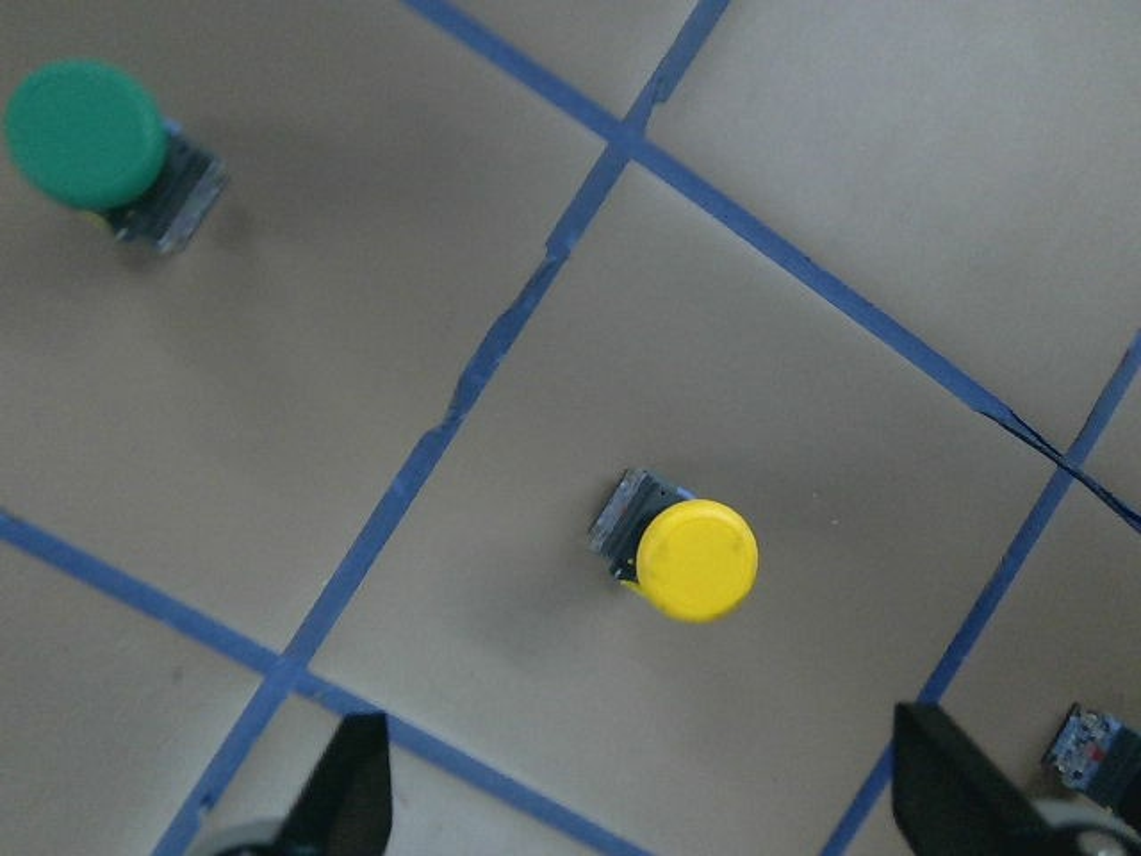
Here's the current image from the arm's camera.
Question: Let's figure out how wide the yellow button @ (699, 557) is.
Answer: 0.039 meters

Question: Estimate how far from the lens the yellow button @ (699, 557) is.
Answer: 0.260 meters

